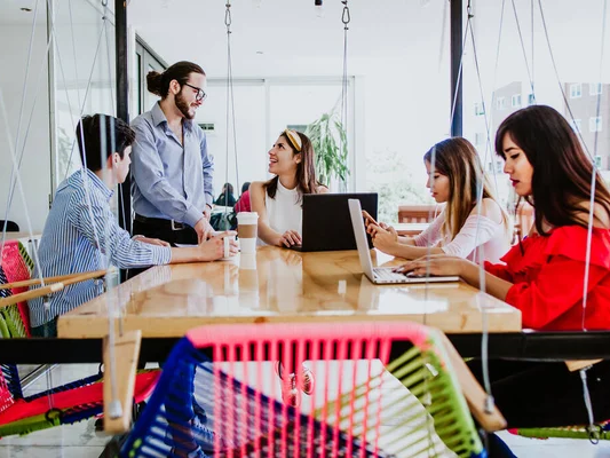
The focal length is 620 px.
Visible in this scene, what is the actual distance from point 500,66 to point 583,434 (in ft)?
23.0

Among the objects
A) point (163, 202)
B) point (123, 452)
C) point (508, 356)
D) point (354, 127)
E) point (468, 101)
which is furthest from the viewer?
point (354, 127)

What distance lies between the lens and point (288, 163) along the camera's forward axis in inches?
117

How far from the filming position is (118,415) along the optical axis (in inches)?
27.9

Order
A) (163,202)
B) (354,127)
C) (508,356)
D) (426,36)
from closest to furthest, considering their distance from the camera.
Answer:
1. (508,356)
2. (163,202)
3. (426,36)
4. (354,127)

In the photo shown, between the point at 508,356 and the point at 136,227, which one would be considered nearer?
the point at 508,356

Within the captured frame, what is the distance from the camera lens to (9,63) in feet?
12.7

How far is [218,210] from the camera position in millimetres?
8627

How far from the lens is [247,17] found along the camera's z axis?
5538 millimetres

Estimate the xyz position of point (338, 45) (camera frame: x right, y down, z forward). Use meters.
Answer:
(0.36, -1.98, 6.69)

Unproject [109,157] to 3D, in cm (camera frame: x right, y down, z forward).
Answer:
(-69, -25, 216)

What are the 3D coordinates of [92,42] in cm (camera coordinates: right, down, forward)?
(-166, -145, 480)

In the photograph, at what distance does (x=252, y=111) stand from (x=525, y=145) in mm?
7195

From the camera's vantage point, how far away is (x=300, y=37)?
6321 mm

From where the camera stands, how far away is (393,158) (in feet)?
29.3

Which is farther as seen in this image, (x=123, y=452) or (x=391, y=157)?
(x=391, y=157)

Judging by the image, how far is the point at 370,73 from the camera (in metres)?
8.36

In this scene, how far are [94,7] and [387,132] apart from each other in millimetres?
5047

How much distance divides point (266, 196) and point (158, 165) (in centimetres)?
53

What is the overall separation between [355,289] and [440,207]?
194 inches

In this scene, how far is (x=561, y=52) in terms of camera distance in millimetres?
7038

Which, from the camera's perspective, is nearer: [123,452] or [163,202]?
[123,452]

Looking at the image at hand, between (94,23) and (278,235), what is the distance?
10.3 ft
